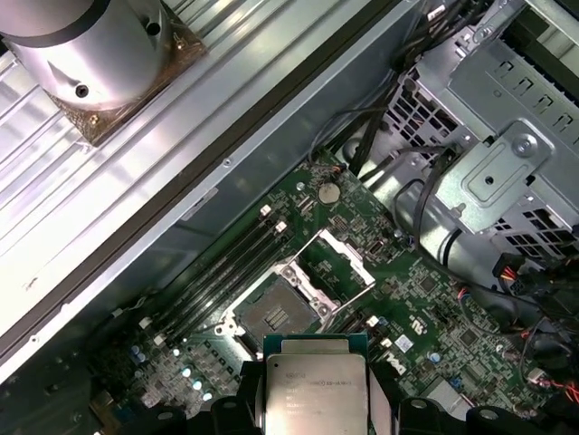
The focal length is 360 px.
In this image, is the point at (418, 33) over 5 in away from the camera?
yes
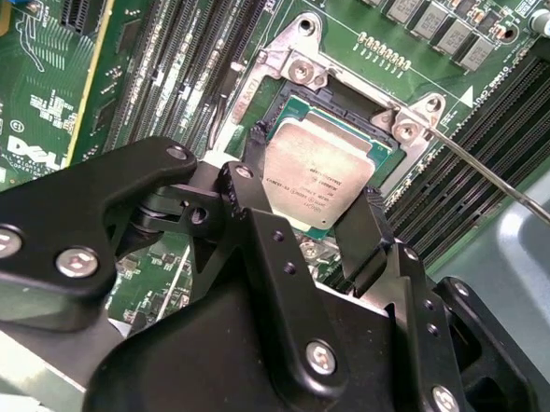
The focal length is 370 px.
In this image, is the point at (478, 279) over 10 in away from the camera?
no
